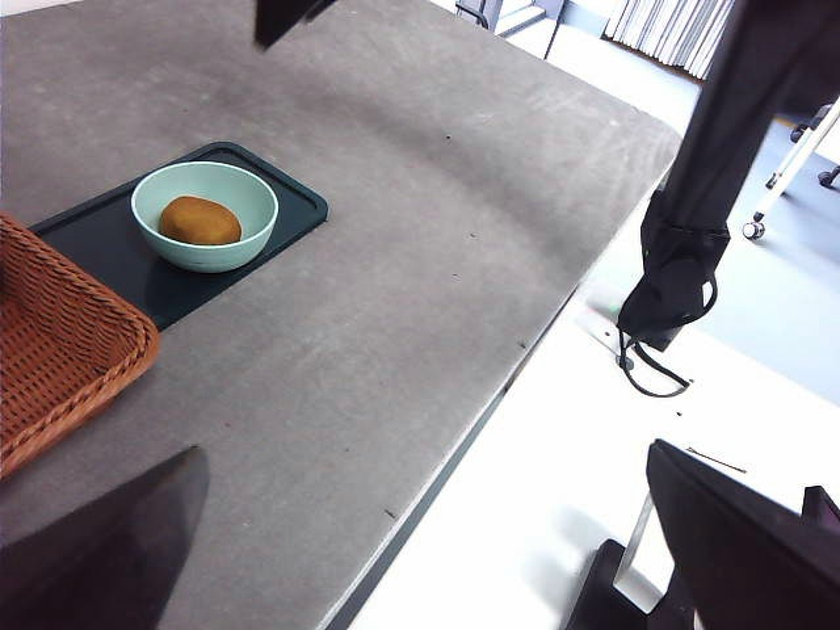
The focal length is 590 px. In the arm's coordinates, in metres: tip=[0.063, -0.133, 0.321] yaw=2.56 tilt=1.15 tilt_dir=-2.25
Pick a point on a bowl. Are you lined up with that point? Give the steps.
Bowl: at (211, 256)
Where the gripper would land if lowered straight down: below the image
Error right in the image ~ -0.140 m
Error up in the image ~ 0.329 m
Image right, in the arm's axes = (cos(yaw), sin(yaw)) = (cos(2.56), sin(2.56)) = (-0.836, 0.549)
Image up, in the arm's axes = (-sin(yaw), cos(yaw)) = (-0.549, -0.836)
Move = error right * image right + error up * image up = -0.140 * (-0.836, 0.549) + 0.329 * (-0.549, -0.836) = (-0.064, -0.352) m
New position = tip + move = (0.063, -0.133) + (-0.064, -0.352) = (-0.001, -0.485) m
Distance to move = sqrt((-0.064)**2 + (-0.352)**2) = 0.358 m
Lined up (within 0.02 m)? 0.358 >= 0.02, so no
